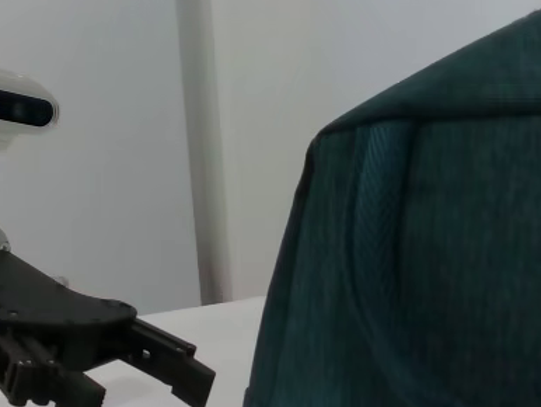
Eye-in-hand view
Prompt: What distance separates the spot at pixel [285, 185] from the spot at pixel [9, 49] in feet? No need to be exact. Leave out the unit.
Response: 2

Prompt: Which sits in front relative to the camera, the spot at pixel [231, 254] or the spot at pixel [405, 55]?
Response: spot at pixel [405, 55]

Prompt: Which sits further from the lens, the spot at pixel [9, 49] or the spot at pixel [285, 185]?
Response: spot at pixel [9, 49]

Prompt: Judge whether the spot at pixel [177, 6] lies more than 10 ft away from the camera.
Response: No.

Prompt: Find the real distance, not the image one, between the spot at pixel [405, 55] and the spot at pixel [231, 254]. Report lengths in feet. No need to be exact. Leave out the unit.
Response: 2

